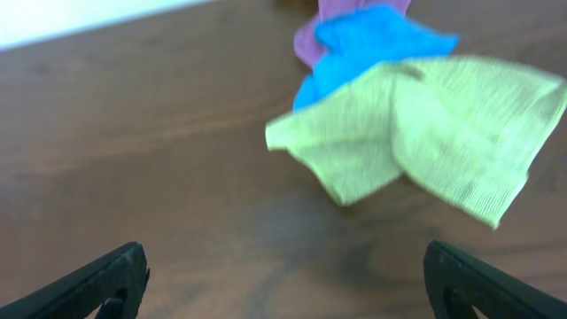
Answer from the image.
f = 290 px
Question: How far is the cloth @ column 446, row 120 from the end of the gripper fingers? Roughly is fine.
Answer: 0.28 metres.

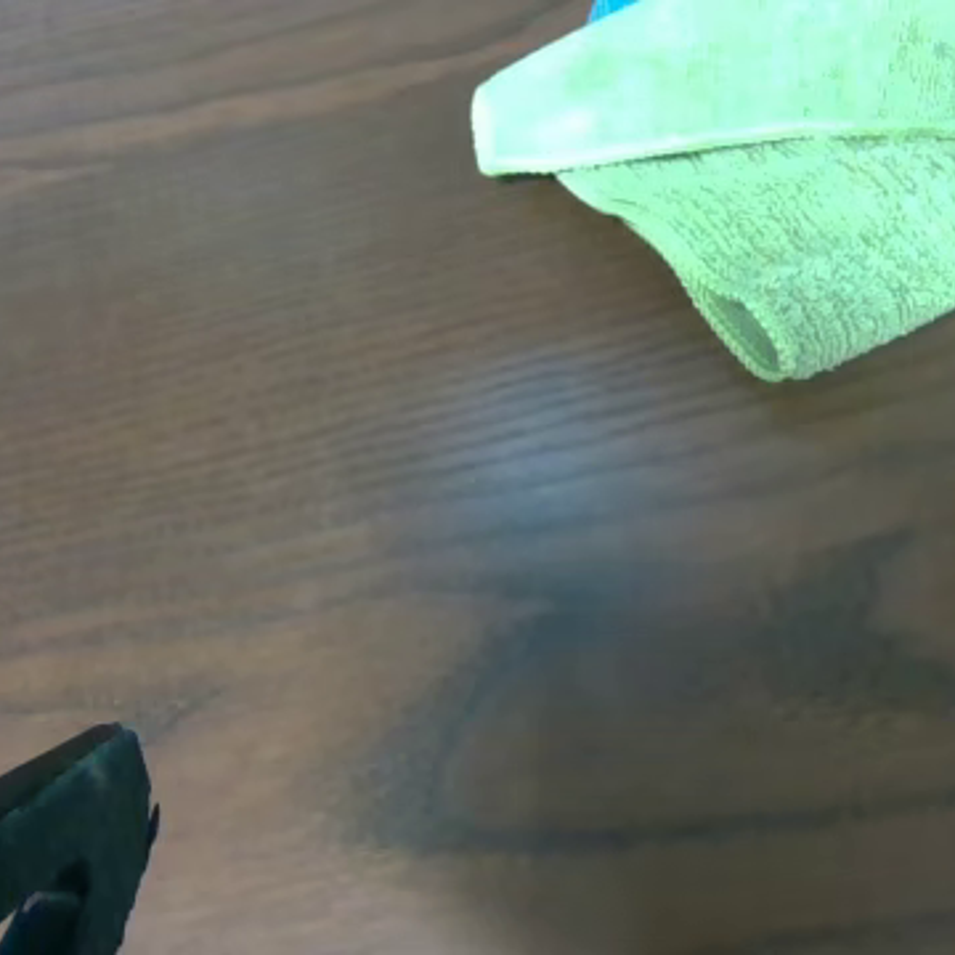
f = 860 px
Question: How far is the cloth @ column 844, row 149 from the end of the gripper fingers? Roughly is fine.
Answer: 0.20 metres.

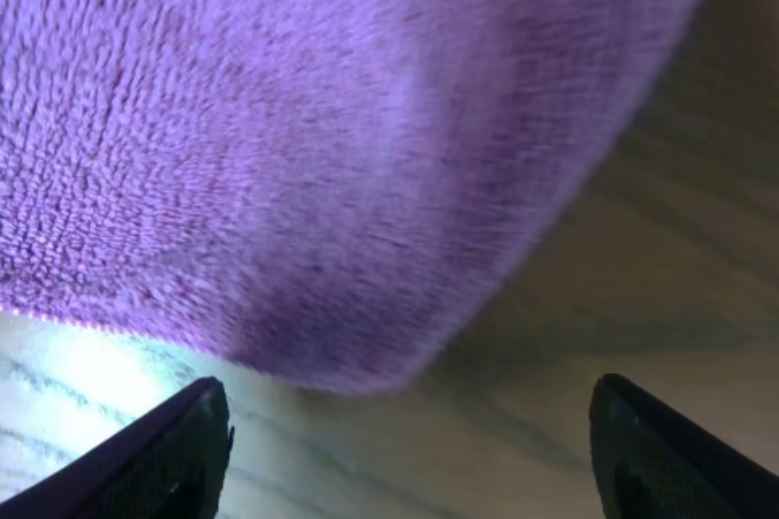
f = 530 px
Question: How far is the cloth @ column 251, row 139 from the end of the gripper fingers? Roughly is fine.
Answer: 0.07 metres.

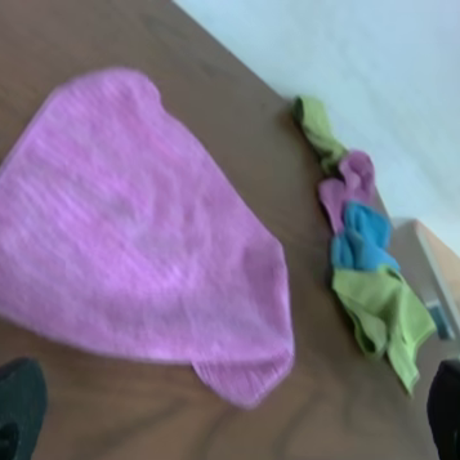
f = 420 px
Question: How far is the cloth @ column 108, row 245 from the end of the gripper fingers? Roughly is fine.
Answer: 0.21 metres.

